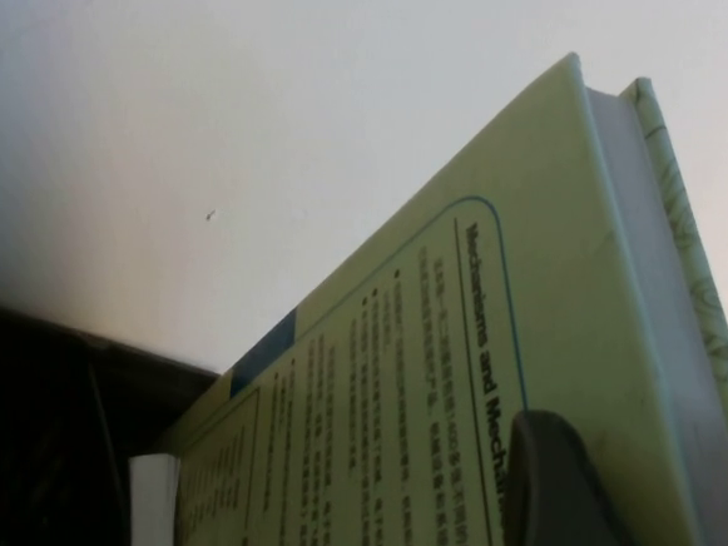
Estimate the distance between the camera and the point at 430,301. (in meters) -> about 0.157m
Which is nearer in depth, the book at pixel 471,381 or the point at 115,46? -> the book at pixel 471,381
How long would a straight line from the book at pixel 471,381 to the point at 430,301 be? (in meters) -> about 0.024m
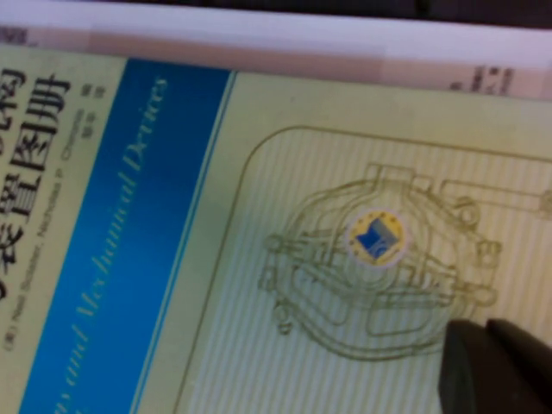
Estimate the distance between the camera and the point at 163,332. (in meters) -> about 0.171m
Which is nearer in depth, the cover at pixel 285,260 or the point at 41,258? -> the cover at pixel 285,260
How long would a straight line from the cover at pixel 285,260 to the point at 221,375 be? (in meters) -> about 0.041m
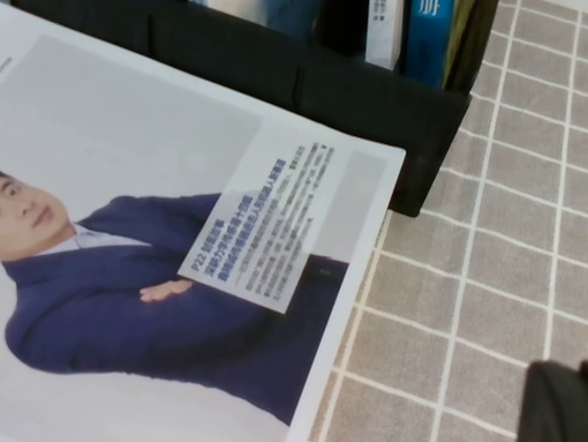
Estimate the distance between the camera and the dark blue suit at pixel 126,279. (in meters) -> about 0.307m
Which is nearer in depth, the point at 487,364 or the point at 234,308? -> the point at 234,308
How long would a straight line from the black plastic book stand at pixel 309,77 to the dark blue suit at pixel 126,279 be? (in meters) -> about 0.136m
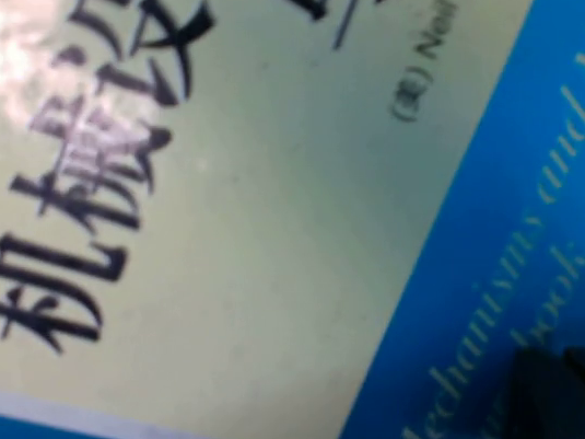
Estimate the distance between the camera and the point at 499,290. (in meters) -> about 0.107m
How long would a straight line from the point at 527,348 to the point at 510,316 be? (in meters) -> about 0.007m
